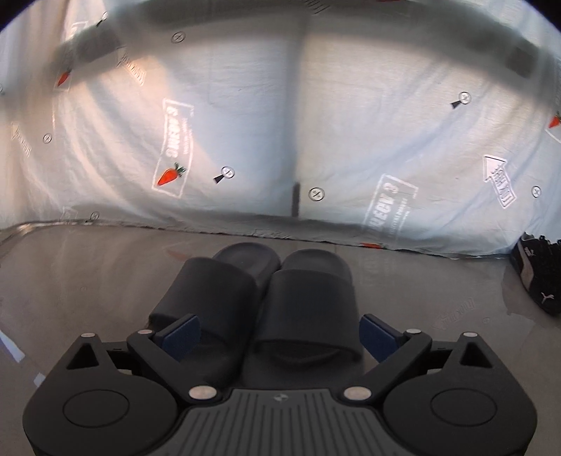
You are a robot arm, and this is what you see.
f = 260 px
**Between the white sheet seen at (316, 123) and the spot at (215, 321), how far is it? Give it in mm.**
My estimate is 382 millimeters.

**Between the spot at (141, 220) and the spot at (60, 200), how far is it? Give it in mm.**
My estimate is 337 millimeters.

**Between the spot at (340, 64) and the spot at (244, 376), how far is it? Give it in mm.**
My estimate is 489 millimeters.

**Between the spot at (394, 264) and the spot at (319, 276), how far is it? Give it in mm.**
My estimate is 245 millimeters.

